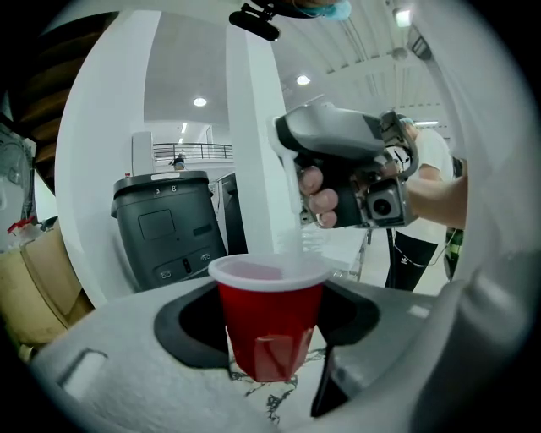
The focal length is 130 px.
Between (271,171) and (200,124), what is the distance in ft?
17.824

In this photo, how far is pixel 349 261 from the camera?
0.539 meters

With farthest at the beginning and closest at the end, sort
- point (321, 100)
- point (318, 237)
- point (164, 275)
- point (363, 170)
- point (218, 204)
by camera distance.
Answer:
1. point (321, 100)
2. point (218, 204)
3. point (318, 237)
4. point (164, 275)
5. point (363, 170)

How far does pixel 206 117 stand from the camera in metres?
3.820

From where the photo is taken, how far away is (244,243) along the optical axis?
981 mm

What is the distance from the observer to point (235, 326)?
0.060 m

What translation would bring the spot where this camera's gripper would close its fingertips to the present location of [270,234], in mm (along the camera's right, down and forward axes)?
(-13, 32, 439)

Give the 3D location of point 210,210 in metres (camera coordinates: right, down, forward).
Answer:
(-0.358, -0.029, 0.717)

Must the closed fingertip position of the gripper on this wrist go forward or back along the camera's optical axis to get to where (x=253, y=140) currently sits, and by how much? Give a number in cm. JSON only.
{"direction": "forward", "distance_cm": 37.8}

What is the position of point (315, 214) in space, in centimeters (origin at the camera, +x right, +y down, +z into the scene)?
(4.0, -0.1, 11.1)

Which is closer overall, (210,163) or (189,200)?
(189,200)

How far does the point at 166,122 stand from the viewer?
10.651 feet

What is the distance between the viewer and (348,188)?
0.115 m

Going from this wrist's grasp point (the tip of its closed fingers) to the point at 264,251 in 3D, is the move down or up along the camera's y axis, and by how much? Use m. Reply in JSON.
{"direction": "down", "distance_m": 0.129}

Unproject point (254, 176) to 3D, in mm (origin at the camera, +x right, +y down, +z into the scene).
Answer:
(-70, -167, 532)

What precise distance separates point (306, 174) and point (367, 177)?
0.090 meters

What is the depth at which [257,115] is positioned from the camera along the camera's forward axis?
442 millimetres

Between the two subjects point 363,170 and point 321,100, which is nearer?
point 363,170

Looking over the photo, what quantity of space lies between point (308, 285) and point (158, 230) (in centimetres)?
68.9

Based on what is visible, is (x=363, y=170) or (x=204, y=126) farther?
(x=204, y=126)

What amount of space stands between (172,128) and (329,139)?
5.907 meters

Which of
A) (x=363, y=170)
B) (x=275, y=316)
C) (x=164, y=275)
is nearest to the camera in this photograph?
(x=275, y=316)

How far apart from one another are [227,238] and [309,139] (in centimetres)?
122.5

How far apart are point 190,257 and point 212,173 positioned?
4492 mm

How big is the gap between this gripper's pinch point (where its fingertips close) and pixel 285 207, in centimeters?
48.1

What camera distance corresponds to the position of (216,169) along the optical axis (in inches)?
175.13

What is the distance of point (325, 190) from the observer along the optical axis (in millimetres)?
93
